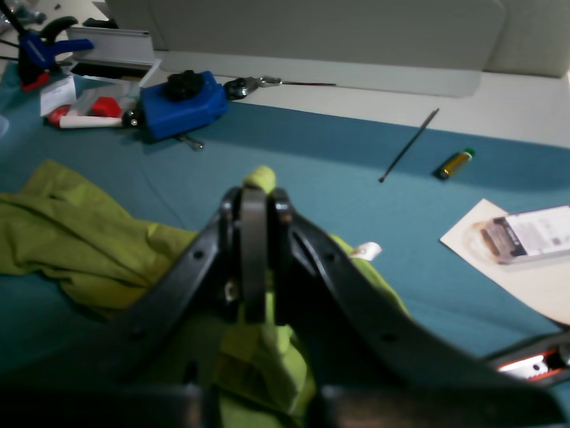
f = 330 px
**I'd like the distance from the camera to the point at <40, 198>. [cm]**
roughly 40.4 cm

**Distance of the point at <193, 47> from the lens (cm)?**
roughly 59.6 cm

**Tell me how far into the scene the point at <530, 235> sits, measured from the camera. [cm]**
roughly 33.8 cm

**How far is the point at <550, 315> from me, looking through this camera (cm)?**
roughly 31.2 cm

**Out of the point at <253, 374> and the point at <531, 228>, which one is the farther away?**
the point at <531, 228>

